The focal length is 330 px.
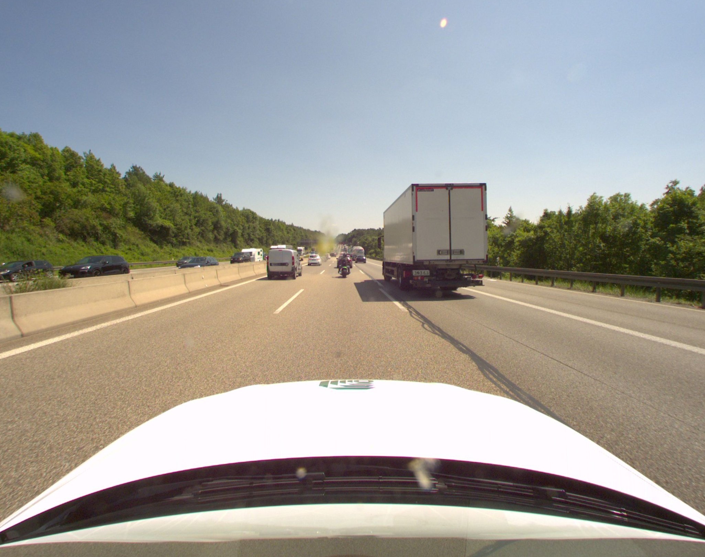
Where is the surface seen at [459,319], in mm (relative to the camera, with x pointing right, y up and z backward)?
(2458, -900, -7844)

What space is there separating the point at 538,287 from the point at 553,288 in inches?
30.4

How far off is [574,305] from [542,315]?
7.57ft

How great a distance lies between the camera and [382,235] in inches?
780

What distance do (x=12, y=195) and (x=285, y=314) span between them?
158 feet

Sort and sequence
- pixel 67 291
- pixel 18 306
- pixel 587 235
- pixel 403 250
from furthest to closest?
1. pixel 587 235
2. pixel 403 250
3. pixel 67 291
4. pixel 18 306

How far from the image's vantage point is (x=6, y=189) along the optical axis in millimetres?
33890

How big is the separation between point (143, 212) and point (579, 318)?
2590 inches

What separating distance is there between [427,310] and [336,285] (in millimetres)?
8341

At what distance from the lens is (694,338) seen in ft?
19.5

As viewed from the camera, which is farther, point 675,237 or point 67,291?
point 675,237

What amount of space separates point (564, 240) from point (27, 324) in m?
28.1

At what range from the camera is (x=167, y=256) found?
58017 millimetres

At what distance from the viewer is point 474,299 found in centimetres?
1097

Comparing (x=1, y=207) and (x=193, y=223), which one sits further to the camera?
(x=193, y=223)

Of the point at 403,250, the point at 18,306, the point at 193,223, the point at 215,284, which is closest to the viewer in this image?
the point at 18,306

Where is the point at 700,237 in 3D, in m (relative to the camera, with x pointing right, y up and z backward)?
(17.92, 2.13, -17.69)

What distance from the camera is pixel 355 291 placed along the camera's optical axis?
1375 centimetres

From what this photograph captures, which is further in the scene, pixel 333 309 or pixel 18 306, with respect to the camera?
pixel 333 309

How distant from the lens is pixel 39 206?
36527mm

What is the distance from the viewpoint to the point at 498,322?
735 centimetres

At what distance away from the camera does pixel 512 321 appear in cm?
749

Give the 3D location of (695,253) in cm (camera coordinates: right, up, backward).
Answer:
(1794, 135, -1799)
